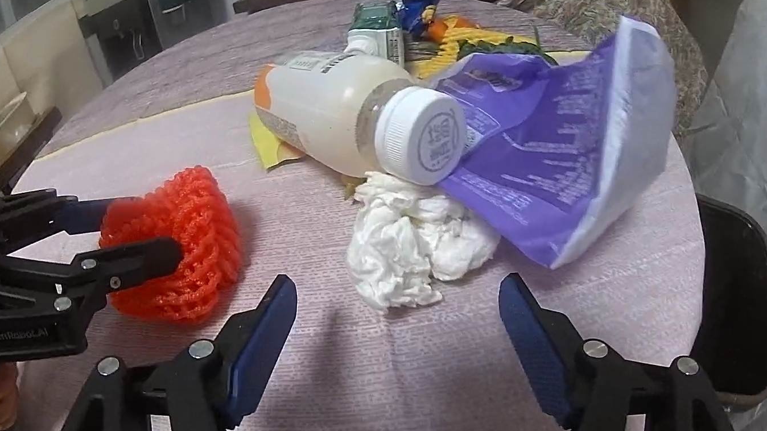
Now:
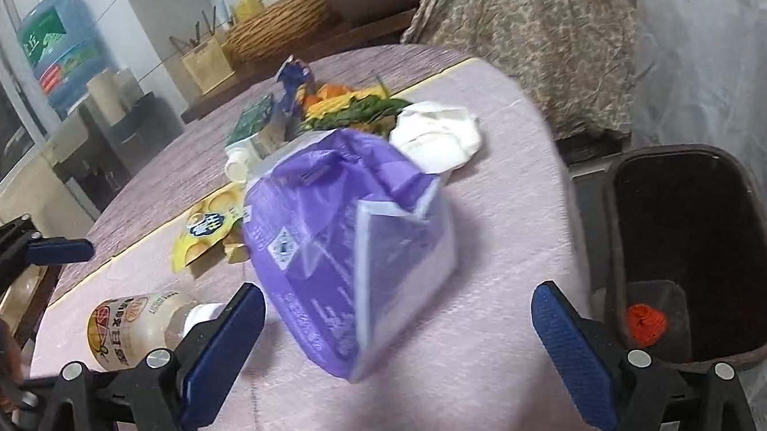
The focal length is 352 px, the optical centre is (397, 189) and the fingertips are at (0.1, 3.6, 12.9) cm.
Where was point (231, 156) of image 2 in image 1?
[354, 42]
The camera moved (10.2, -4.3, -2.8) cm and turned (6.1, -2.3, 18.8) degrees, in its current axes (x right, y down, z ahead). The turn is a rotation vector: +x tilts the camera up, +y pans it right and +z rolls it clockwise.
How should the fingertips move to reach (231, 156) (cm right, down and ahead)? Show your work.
Match in image 1: (354, 42)
Lens distortion: too large to triangulate
Depth ~ 30.7 cm
Right of the camera ~ -15.8 cm
Down from the camera ~ -3.1 cm
From the fingertips = (right, down, depth) - fingertips = (-15.8, -3.1, 30.7) - (0.1, 3.6, 12.9) = (-15.9, -6.7, 17.8) cm
Between the fingers? no
